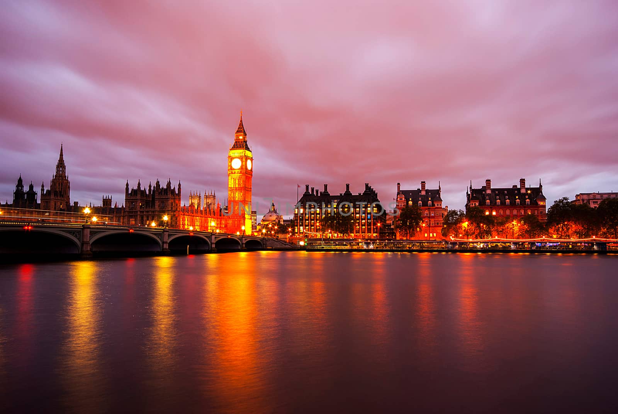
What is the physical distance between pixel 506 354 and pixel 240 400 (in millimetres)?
9801

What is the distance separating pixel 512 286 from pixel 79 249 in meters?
63.0

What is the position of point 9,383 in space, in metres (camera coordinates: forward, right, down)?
(10.88, -8.28, 4.89)

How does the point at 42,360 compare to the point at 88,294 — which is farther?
the point at 88,294

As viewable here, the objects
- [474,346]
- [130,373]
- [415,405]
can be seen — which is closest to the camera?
[415,405]

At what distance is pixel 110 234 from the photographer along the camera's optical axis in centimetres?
7194

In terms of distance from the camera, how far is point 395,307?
23.8 meters

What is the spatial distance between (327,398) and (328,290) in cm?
2221

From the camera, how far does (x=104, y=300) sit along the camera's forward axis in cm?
2555

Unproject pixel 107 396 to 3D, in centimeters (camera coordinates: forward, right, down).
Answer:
(1017, -521, 489)

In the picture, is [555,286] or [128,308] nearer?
[128,308]

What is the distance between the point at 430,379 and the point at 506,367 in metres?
3.14

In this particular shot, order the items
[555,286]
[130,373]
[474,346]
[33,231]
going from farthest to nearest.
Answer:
[33,231]
[555,286]
[474,346]
[130,373]

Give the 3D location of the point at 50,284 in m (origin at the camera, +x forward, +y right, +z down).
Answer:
(33.34, -21.90, 6.59)

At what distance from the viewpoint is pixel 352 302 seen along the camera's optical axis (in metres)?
25.6

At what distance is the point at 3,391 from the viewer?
10.4 m

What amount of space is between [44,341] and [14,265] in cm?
4858

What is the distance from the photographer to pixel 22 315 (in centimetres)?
2052

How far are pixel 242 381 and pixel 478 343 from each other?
972 centimetres

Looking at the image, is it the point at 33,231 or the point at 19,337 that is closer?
the point at 19,337

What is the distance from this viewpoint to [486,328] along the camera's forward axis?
18.2 metres

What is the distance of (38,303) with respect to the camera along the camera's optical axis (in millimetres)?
24281

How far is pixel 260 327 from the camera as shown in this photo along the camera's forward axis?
18438mm
